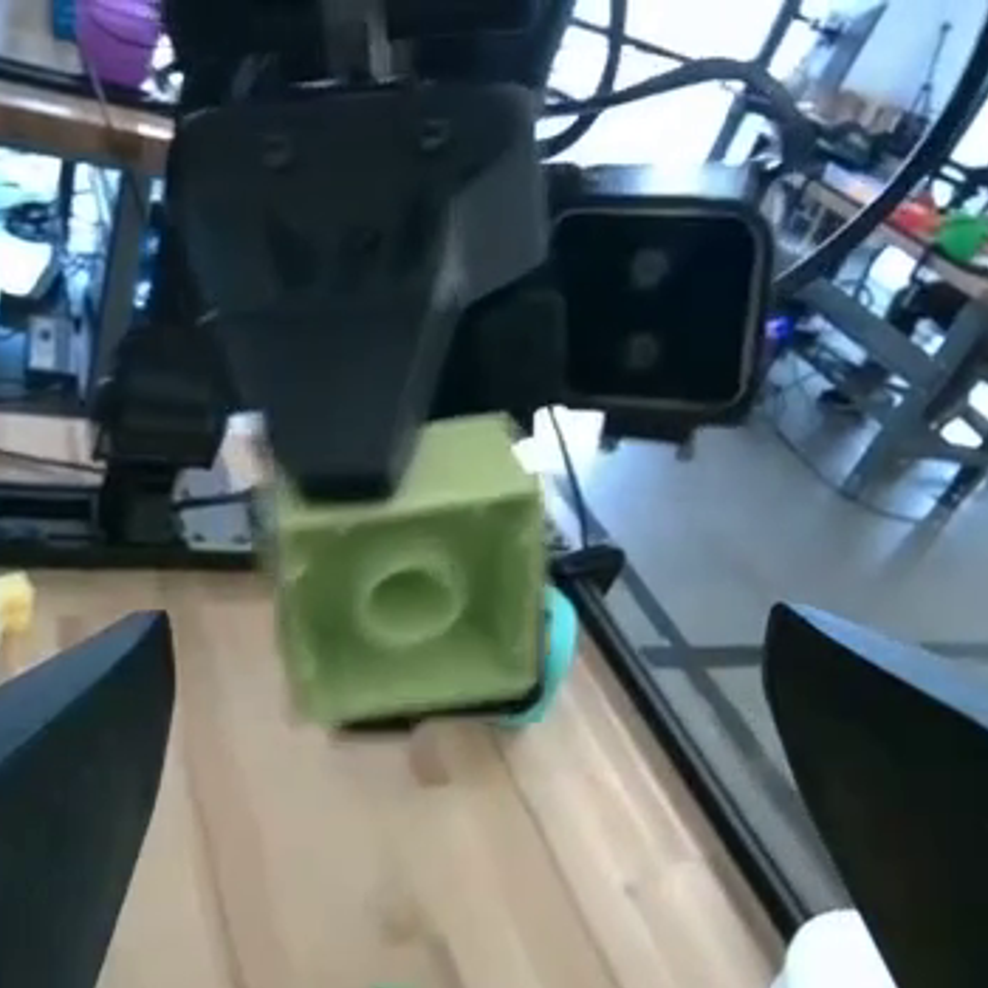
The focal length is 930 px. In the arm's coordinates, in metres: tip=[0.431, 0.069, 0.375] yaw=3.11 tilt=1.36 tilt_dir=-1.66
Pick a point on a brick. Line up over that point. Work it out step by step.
Brick: pixel (410, 591)
Spot straight below the gripper: (478, 699)
Offset right in the picture ≈ -0.011 m
Offset up in the picture ≈ 0.008 m
Picture right, in the arm's axes = (cos(yaw), sin(yaw)) = (cos(3.11), sin(3.11)) = (-1.000, 0.032)
Picture up, in the arm's axes = (-sin(yaw), cos(yaw)) = (-0.032, -1.000)
Move = offset right × picture right + offset up × picture up = -0.011 × (-1.000, 0.032) + 0.008 × (-0.032, -1.000) = (0.011, -0.008) m
New position = tip + move = (0.431, 0.069) + (0.011, -0.008) = (0.442, 0.061) m
Distance to move = √(0.011² + (-0.008)²) = 0.014 m
Already lined up (within 0.02 m)? 0.014 < 0.02, so yes
